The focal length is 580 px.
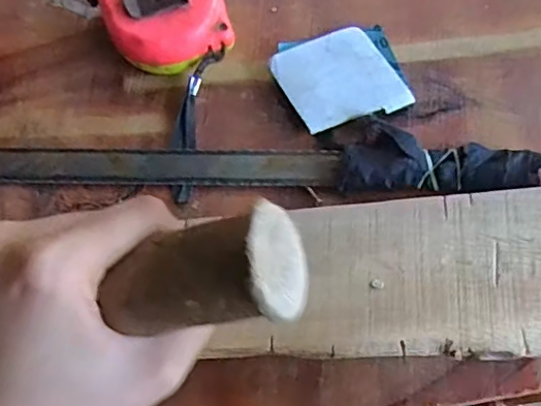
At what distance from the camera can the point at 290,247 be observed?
184mm

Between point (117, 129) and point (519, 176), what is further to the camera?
point (117, 129)

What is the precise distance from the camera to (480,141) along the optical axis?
31.4cm

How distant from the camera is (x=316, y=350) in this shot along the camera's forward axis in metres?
0.26

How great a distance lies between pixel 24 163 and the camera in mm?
324

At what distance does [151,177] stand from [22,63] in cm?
11.4

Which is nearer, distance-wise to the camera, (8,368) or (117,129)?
(8,368)

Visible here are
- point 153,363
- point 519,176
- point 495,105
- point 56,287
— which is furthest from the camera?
point 495,105

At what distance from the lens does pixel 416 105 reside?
1.062 feet

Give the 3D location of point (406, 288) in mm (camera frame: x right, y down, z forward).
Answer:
(63, 39, 263)

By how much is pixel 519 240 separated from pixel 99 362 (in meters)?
0.19

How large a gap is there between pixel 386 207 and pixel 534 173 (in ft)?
0.27

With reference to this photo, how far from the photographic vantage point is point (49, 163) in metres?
0.32

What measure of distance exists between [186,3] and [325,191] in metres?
0.13

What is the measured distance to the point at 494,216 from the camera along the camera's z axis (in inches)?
10.79

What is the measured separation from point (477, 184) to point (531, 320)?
0.08 metres

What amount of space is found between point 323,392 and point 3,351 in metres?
0.14

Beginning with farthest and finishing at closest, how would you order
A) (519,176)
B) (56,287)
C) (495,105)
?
(495,105) → (519,176) → (56,287)

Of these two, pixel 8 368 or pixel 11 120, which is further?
pixel 11 120

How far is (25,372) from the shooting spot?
17.9cm

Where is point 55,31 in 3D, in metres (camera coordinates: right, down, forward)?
(-0.129, -0.103, 0.361)

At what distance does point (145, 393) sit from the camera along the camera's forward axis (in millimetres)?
197

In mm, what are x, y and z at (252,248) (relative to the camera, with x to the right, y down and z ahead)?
(-5, 13, 167)
